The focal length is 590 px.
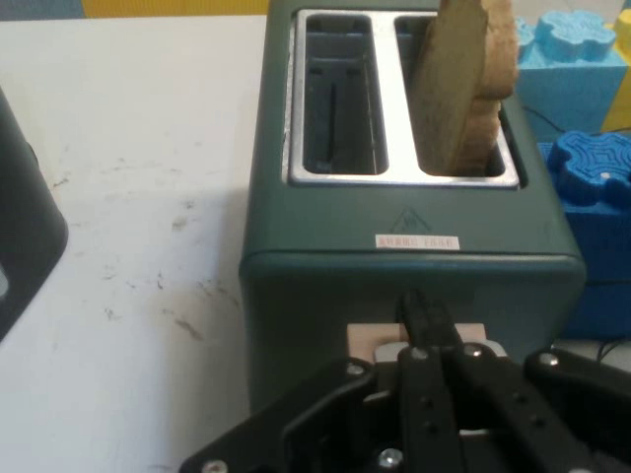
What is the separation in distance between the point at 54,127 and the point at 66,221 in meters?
0.121

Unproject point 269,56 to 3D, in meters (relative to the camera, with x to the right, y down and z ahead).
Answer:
(-0.024, -0.094, 0.313)

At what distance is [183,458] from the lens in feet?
1.060

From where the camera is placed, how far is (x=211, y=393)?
35.0 centimetres

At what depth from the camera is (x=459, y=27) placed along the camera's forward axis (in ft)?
0.916

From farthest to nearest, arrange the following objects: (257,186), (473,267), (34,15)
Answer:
(34,15), (257,186), (473,267)

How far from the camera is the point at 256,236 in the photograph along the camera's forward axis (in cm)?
22.3

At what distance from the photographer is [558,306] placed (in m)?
0.230

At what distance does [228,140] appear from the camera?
51.4 centimetres

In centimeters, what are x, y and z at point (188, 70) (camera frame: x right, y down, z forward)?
(-12.5, -16.2, 58.6)

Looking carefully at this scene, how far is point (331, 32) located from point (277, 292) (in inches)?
7.33

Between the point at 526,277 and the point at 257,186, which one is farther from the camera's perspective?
the point at 257,186

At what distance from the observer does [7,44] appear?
611mm

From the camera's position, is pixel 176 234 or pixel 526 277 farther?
pixel 176 234

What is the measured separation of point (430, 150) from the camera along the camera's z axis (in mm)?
297

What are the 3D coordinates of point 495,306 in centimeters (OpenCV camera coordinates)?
(6.9, 2.7, 23.0)

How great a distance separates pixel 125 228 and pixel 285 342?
23.8 centimetres

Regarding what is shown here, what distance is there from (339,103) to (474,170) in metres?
0.132

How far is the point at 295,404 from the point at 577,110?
119.1 cm

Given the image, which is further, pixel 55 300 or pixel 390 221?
pixel 55 300

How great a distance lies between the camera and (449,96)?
11.14 inches

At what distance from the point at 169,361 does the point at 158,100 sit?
0.922ft

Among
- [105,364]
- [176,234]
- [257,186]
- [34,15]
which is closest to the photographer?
[257,186]
